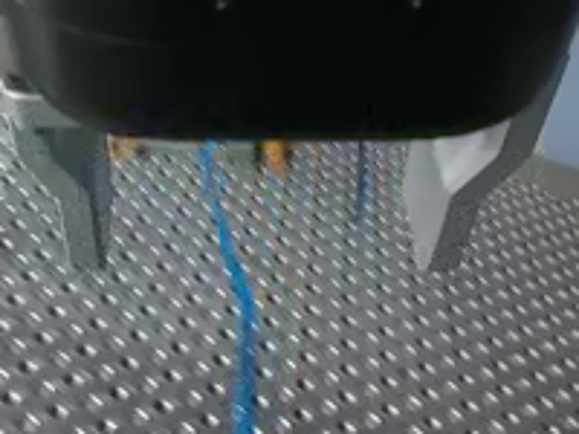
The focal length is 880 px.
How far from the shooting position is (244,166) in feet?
1.921

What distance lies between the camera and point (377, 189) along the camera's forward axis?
61.3cm

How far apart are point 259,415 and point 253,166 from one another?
235 mm

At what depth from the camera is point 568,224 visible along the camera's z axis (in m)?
0.655

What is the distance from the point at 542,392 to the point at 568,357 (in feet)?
0.144

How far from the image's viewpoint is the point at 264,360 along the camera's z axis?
0.419 m

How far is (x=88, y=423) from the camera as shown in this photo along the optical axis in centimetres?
35.0

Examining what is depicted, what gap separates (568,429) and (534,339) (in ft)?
0.228

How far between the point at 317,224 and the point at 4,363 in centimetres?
23.5

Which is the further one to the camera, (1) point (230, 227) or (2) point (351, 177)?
(2) point (351, 177)

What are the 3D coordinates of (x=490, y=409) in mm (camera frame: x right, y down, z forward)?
(96, 93, 442)

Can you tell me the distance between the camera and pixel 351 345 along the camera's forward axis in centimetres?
45.2

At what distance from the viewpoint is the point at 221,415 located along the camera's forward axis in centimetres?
37.9

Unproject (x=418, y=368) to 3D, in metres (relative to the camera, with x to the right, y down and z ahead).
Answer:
(0.064, 0.076, 0.452)

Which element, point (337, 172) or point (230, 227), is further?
point (337, 172)

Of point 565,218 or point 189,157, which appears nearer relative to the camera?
point 189,157

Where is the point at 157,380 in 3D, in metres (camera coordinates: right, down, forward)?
(-0.058, 0.072, 0.385)

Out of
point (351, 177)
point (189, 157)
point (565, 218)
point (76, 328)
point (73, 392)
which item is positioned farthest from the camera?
point (565, 218)

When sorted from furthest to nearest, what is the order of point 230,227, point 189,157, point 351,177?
point 351,177 → point 189,157 → point 230,227

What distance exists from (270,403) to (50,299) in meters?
0.113

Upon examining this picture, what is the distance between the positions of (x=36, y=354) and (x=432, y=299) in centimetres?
23.5

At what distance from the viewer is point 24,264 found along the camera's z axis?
424 mm

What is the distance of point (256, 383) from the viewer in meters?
0.403
